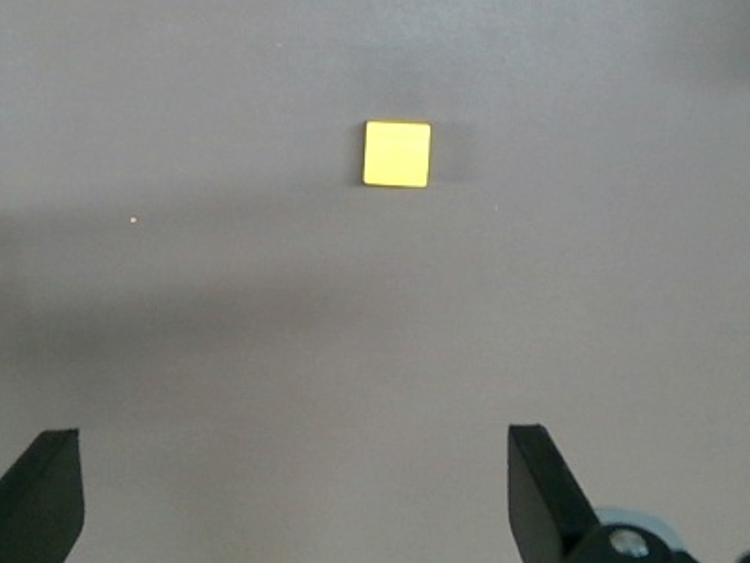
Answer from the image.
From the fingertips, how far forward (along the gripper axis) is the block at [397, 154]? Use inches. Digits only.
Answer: 16
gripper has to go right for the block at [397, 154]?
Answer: Yes.
